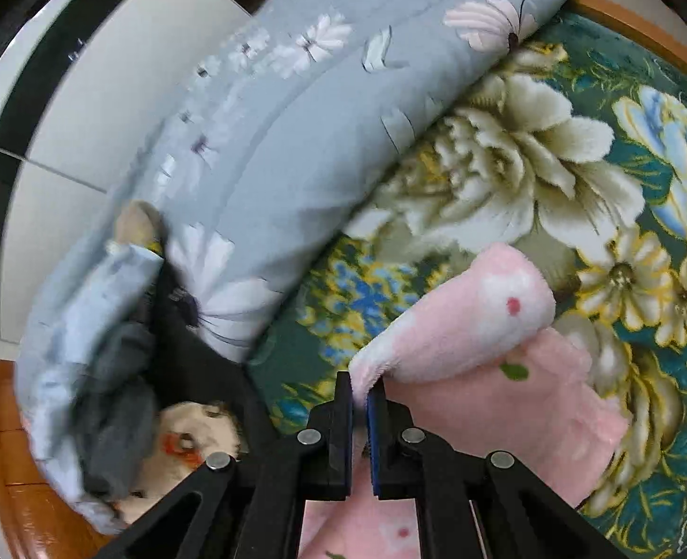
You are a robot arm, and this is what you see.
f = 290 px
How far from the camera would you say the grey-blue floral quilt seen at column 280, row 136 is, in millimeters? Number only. 255
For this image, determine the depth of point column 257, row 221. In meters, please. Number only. 0.251
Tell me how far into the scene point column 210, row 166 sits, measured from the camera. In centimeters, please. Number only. 32.1
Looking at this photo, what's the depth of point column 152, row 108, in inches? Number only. 28.2
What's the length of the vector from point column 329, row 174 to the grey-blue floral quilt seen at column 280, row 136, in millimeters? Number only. 77
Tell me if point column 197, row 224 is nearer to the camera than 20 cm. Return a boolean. False
